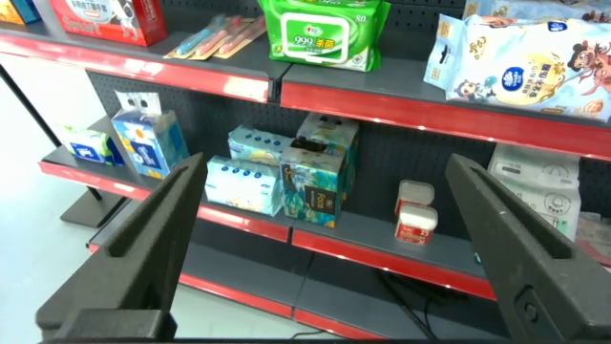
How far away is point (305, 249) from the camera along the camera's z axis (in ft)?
3.621

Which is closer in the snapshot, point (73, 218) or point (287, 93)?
point (287, 93)

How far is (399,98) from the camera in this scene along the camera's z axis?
0.468m

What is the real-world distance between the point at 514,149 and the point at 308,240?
0.536 meters

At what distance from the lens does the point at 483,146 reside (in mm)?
769

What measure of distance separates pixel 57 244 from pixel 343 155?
1219 millimetres

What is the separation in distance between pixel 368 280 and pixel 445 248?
1.206 feet

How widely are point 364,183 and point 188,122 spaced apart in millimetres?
584

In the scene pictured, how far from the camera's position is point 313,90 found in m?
0.499

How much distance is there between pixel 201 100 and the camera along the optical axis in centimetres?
92.6

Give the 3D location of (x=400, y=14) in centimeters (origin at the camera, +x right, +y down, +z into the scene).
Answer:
(19.9, -34.7, 66.2)

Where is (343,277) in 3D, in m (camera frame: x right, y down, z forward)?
(0.121, 0.330, 1.038)

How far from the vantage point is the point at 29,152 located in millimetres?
1580

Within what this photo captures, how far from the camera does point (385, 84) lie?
495 mm

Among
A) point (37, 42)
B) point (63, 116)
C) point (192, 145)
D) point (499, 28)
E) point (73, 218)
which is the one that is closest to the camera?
point (499, 28)

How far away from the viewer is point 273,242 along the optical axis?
1.122m

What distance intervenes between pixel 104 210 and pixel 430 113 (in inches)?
53.28

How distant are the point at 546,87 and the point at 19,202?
6.093ft

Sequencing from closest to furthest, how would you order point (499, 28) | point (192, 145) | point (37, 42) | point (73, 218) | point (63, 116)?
point (499, 28) < point (37, 42) < point (192, 145) < point (73, 218) < point (63, 116)

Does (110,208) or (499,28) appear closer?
(499,28)

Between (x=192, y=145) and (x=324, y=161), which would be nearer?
(x=324, y=161)

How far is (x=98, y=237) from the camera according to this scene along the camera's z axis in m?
1.091

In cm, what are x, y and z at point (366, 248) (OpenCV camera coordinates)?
(13.8, 16.5, 72.9)
